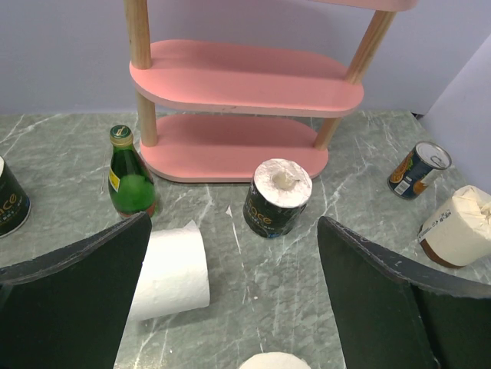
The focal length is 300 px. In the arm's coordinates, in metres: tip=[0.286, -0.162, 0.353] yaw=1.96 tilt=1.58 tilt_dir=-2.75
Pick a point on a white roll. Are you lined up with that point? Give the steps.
White roll: pixel (173, 284)
Spot straight below the gripper: (192, 358)
Gap right in the image ≈ -0.036 m
Gap up in the image ≈ 0.061 m
Image right, in the arm's axes = (cos(yaw), sin(yaw)) = (cos(1.96), sin(1.96)) = (-0.379, 0.925)
Image up, in the arm's axes = (-sin(yaw), cos(yaw)) = (-0.925, -0.379)
Move = gap right * image right + gap up * image up = -0.036 * (-0.379, 0.925) + 0.061 * (-0.925, -0.379) = (-0.043, -0.056) m
New position = tip + move = (0.286, -0.162) + (-0.043, -0.056) = (0.243, -0.218) m
Length of the move = sqrt((-0.043)^2 + (-0.056)^2) = 0.071 m
Lined up (within 0.02 m)? 0.071 >= 0.02, so no
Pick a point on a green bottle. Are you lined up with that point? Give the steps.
Green bottle: pixel (132, 190)
Spot straight below the gripper: (192, 358)
Gap right in the image ≈ -0.118 m
Gap up in the image ≈ 0.197 m
Image right, in the arm's axes = (cos(yaw), sin(yaw)) = (cos(1.96), sin(1.96)) = (-0.379, 0.925)
Image up, in the arm's axes = (-sin(yaw), cos(yaw)) = (-0.925, -0.379)
Move = gap right * image right + gap up * image up = -0.118 * (-0.379, 0.925) + 0.197 * (-0.925, -0.379) = (-0.138, -0.184) m
New position = tip + move = (0.286, -0.162) + (-0.138, -0.184) = (0.148, -0.346) m
Length of the move = sqrt((-0.138)^2 + (-0.184)^2) = 0.230 m
Lined up (within 0.02 m)? 0.230 >= 0.02, so no
